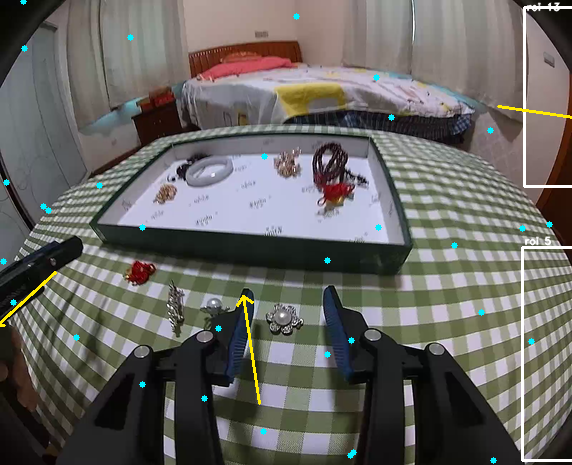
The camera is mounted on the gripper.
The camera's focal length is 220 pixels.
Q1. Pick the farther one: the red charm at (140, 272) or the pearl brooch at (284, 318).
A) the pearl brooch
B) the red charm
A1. B

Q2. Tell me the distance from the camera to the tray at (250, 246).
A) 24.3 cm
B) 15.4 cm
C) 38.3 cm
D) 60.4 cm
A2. B

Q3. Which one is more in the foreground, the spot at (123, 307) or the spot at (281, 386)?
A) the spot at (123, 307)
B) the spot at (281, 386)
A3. B

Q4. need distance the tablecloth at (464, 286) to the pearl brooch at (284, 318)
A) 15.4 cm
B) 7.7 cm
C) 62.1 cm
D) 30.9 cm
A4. A

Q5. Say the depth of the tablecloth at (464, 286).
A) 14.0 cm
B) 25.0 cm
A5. A

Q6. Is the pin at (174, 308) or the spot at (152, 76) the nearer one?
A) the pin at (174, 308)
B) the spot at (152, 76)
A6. A

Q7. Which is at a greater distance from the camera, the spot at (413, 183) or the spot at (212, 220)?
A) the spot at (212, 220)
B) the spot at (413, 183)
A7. B

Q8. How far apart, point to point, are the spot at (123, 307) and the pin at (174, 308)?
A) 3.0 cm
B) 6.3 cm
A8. B

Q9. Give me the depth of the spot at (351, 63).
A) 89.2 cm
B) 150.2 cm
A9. B

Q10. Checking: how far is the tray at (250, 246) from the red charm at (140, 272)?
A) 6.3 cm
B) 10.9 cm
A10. B

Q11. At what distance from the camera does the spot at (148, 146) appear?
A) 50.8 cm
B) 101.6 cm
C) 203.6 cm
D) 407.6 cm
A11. A

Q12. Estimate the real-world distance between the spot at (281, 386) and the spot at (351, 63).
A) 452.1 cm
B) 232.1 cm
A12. B

